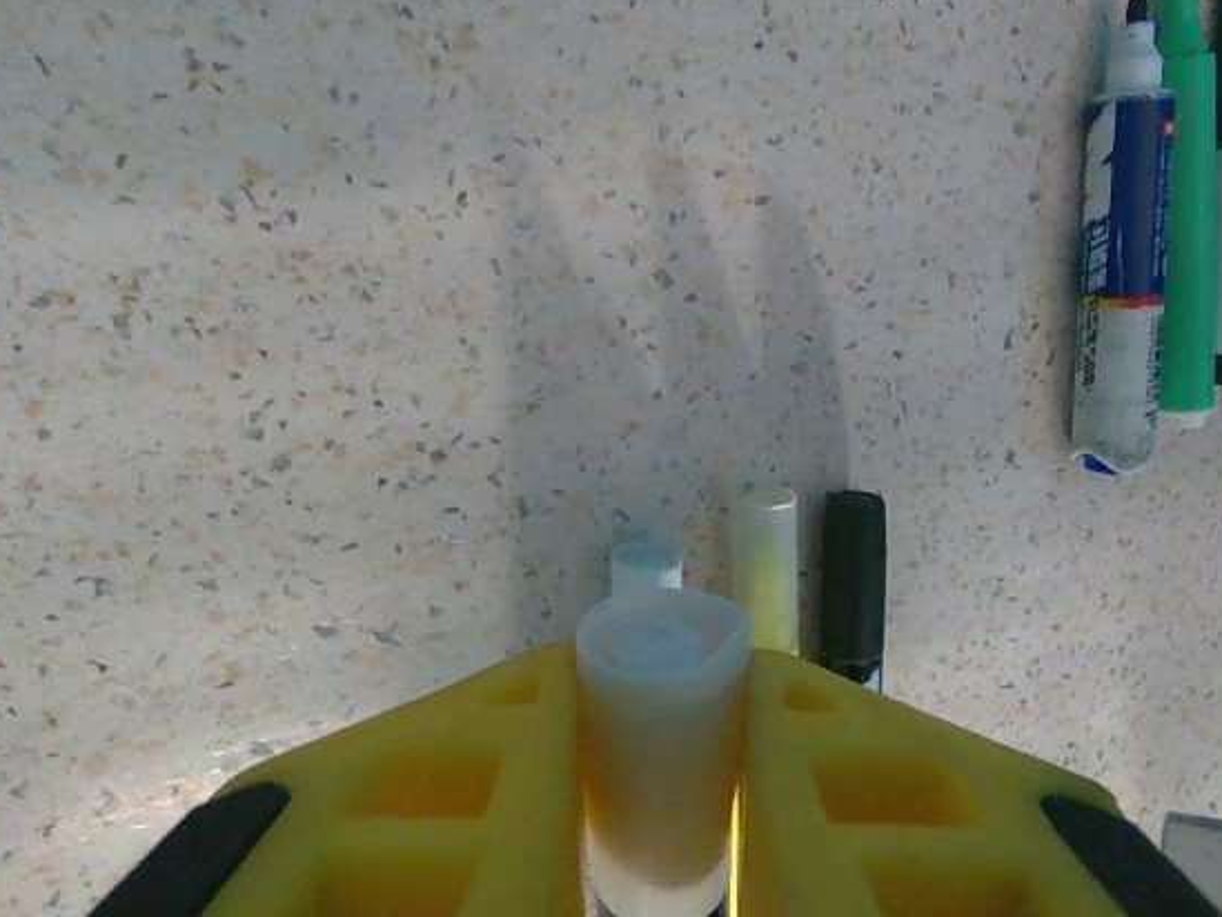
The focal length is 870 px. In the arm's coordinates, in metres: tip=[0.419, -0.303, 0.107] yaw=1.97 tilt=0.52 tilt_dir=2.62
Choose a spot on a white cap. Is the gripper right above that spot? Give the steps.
White cap: at (662, 764)
Spot straight below the gripper: (659, 699)
Offset right in the picture ≈ -0.004 m
Offset up in the picture ≈ -0.002 m
Picture right, in the arm's axes = (cos(yaw), sin(yaw)) = (cos(1.97), sin(1.97)) = (-0.389, 0.921)
Picture up, in the arm's axes = (-sin(yaw), cos(yaw)) = (-0.921, -0.389)
Move = offset right · picture right + offset up · picture up = -0.004 · (-0.389, 0.921) + (-0.002) · (-0.921, -0.389) = (0.003, -0.003) m
Goal = tip + move = (0.419, -0.303) + (0.003, -0.003) = (0.422, -0.306) m
Distance to move = √(0.003² + (-0.003)²) = 0.004 m
Lined up (within 0.02 m)? 0.004 < 0.02, so yes
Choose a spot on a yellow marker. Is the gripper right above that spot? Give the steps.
Yellow marker: at (764, 566)
Spot straight below the gripper: (659, 699)
Offset right in the picture ≈ 0.060 m
Offset up in the picture ≈ -0.022 m (measured parallel to the ground, though from here the point appears above the landing spot)
Picture right, in the arm's axes = (cos(yaw), sin(yaw)) = (cos(1.97), sin(1.97)) = (-0.389, 0.921)
Picture up, in the arm's axes = (-sin(yaw), cos(yaw)) = (-0.921, -0.389)
Move = offset right · picture right + offset up · picture up = 0.060 · (-0.389, 0.921) + (-0.022) · (-0.921, -0.389) = (-0.003, 0.064) m
Goal = tip + move = (0.419, -0.303) + (-0.003, 0.064) = (0.416, -0.239) m
Distance to move = √((-0.003)² + 0.064²) = 0.064 m
Lined up (within 0.02 m)? 0.064 ≥ 0.02, so no
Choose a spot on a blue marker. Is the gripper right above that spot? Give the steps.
Blue marker: at (1118, 248)
Spot straight below the gripper: (659, 699)
Offset right in the picture ≈ 0.157 m
Offset up in the picture ≈ 0.047 m
Picture right, in the arm's axes = (cos(yaw), sin(yaw)) = (cos(1.97), sin(1.97)) = (-0.389, 0.921)
Picture up, in the arm's axes = (-sin(yaw), cos(yaw)) = (-0.921, -0.389)
Move = offset right · picture right + offset up · picture up = 0.157 · (-0.389, 0.921) + 0.047 · (-0.921, -0.389) = (-0.104, 0.126) m
Goal = tip + move = (0.419, -0.303) + (-0.104, 0.126) = (0.315, -0.177) m
Distance to move = √((-0.104)² + 0.126²) = 0.163 m
Lined up (within 0.02 m)? 0.163 ≥ 0.02, so no
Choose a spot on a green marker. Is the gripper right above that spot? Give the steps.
Green marker: at (1185, 183)
Spot straight below the gripper: (659, 699)
Offset right in the picture ≈ 0.177 m
Offset up in the picture ≈ 0.063 m
Picture right, in the arm's axes = (cos(yaw), sin(yaw)) = (cos(1.97), sin(1.97)) = (-0.389, 0.921)
Picture up, in the arm's axes = (-sin(yaw), cos(yaw)) = (-0.921, -0.389)
Move = offset right · picture right + offset up · picture up = 0.177 · (-0.389, 0.921) + 0.063 · (-0.921, -0.389) = (-0.127, 0.139) m
Goal = tip + move = (0.419, -0.303) + (-0.127, 0.139) = (0.292, -0.164) m
Distance to move = √((-0.127)² + 0.139²) = 0.188 m
Lined up (within 0.02 m)? 0.188 ≥ 0.02, so no
